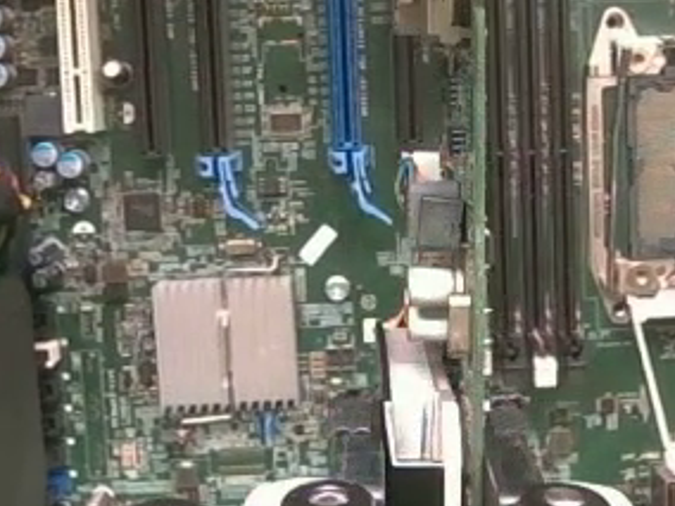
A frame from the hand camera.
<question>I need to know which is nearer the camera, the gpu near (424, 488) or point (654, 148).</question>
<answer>The gpu near (424, 488)</answer>
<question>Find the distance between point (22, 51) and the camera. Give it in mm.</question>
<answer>295 mm</answer>
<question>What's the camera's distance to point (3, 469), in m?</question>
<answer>0.264 m</answer>
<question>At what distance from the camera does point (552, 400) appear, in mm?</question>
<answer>316 mm</answer>
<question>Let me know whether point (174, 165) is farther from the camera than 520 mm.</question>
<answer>No</answer>
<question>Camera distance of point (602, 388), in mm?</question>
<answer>315 mm</answer>
